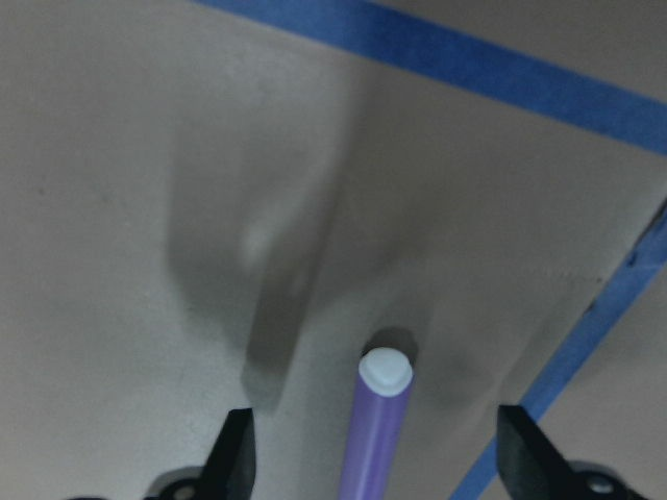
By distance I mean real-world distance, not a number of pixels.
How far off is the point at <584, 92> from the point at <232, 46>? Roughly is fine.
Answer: 7 cm
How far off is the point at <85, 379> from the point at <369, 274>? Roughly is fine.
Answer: 10 cm
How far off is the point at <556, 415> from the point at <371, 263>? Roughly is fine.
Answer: 8 cm
